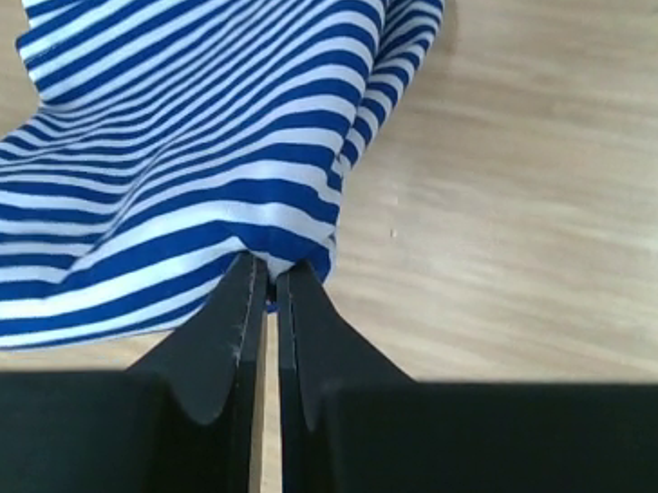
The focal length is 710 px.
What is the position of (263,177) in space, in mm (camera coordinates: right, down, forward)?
(-14, -15, 151)

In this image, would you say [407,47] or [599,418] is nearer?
[599,418]

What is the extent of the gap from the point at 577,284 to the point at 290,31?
142 millimetres

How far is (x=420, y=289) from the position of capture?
0.933 ft

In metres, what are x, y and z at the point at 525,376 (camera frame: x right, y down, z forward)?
(0.075, 0.049, 0.283)

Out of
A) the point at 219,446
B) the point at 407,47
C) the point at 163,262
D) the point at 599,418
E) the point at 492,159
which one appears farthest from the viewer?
the point at 492,159

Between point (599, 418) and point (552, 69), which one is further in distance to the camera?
point (552, 69)

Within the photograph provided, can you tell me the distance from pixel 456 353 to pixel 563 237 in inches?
2.44

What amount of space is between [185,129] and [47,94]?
0.090 m

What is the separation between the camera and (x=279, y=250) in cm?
14.2

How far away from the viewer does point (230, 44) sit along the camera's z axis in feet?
0.782

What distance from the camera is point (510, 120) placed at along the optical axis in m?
0.257

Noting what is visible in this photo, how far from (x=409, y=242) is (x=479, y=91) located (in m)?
0.064

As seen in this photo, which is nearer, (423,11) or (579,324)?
(423,11)

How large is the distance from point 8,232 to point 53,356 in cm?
16.3

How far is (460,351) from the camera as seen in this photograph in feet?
0.942

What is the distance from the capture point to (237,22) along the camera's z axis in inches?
9.59

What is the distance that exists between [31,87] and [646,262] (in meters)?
0.262

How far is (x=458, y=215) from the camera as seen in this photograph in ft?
0.892

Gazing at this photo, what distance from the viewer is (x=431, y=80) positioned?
26.0cm

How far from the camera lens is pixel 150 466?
44mm

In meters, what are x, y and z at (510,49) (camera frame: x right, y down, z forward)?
(0.064, -0.070, 0.250)

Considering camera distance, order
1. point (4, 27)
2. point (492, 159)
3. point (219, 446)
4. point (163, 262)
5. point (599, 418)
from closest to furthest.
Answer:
point (599, 418) < point (219, 446) < point (163, 262) < point (492, 159) < point (4, 27)
